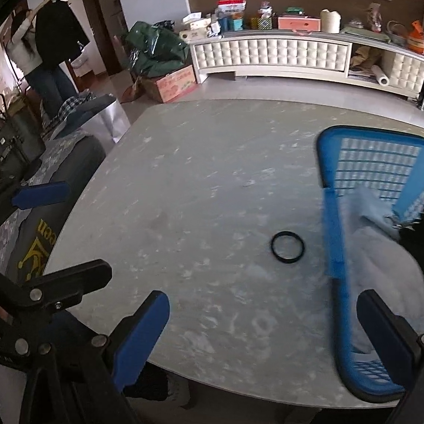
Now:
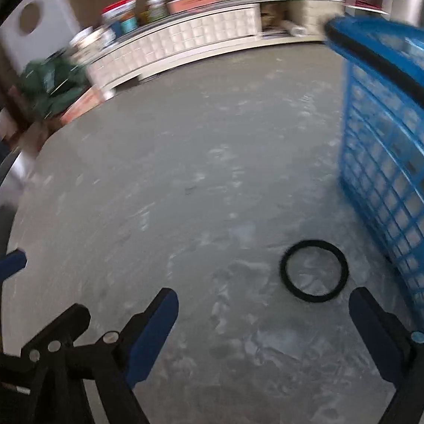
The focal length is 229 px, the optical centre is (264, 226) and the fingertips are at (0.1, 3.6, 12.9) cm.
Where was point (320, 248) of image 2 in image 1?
[295, 238]
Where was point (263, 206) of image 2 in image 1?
[279, 209]
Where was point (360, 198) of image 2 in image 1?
[325, 223]
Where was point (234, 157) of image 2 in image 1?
[275, 178]
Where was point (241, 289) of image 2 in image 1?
[249, 243]
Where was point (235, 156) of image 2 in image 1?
[275, 178]
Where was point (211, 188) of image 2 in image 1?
[255, 189]
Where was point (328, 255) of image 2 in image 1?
[298, 243]
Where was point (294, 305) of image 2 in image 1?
[270, 259]
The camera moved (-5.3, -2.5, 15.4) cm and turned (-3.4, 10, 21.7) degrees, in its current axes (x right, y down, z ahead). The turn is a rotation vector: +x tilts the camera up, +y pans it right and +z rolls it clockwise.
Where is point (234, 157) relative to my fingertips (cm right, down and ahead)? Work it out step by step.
In image 1: (275, 178)
Lens distortion: small
Corrected for the turn = (275, 178) rotated by (3.4, -10, -21.7) degrees = (214, 170)
Disparity in x = 214 - 234 = -20 px
Pixels from centre = 214 - 264 = -50 px
Depth = (focal length · move right - pixels from centre · move ahead) / disparity = (229 · (-5.3) - (-50) · 15.4) / (-20) = (-1213.7 - (-770)) / (-20) = -443.7 / (-20) = 22.2 cm
Right of the camera ≈ -3.0 cm
Down from the camera ≈ -7.0 cm
From the fingertips = (right, down, depth) - fingertips = (-3.0, -7.0, 22.2) - (0.1, 3.6, 12.9) = (-3.1, -10.6, 9.3) cm
Between the fingers? no
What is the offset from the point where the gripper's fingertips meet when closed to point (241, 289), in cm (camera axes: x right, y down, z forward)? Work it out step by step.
In image 1: (249, 243)
Lens distortion: small
Corrected for the turn = (249, 243) rotated by (3.4, -10, -21.7) degrees = (214, 242)
Disparity in y = 242 - 289 = -47 px
Pixels from centre = 242 - 226 = 16 px
Depth = (focal length · move down - pixels from centre · move ahead) / disparity = (229 · (-2.5) - 16 · 15.4) / (-47) = (-572.5 - 246.4) / (-47) = -818.9 / (-47) = 17.4 cm
Right of the camera ≈ -1.7 cm
Down from the camera ≈ 5.0 cm
From the fingertips = (right, down, depth) - fingertips = (-1.7, 5.0, 17.4) - (0.1, 3.6, 12.9) = (-1.8, 1.4, 4.5) cm
Between the fingers? no
